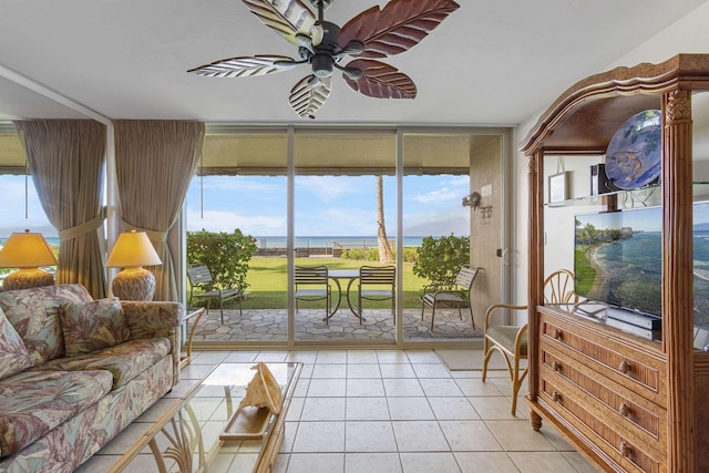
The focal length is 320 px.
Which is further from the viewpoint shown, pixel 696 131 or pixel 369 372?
pixel 369 372

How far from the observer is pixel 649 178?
5.08ft

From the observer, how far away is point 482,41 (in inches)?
78.1

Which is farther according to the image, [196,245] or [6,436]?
[196,245]

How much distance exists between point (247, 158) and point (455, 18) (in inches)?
109

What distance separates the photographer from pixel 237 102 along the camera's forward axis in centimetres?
291

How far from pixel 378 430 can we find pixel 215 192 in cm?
299

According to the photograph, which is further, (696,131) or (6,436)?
(696,131)

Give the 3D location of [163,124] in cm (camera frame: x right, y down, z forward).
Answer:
(-203, -119, 336)

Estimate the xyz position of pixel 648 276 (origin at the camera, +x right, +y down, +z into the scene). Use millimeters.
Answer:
(1387, 188, 1489)

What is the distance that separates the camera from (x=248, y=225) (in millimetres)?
3834

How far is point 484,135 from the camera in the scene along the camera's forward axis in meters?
3.64

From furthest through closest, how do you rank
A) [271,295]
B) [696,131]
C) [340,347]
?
[271,295], [340,347], [696,131]

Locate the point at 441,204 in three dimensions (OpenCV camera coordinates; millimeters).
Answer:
(1013, -374, 3680)

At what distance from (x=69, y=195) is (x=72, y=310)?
4.62 ft

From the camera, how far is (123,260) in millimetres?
2787

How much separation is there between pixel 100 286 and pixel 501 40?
4066 millimetres

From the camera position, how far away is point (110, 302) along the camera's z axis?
2410 mm

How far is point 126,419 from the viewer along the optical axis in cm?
201

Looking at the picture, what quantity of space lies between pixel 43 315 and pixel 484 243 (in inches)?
157

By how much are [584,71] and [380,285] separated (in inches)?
114

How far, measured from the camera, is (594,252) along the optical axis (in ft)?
6.07

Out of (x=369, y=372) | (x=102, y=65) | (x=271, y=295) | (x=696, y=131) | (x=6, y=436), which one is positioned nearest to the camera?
(x=6, y=436)
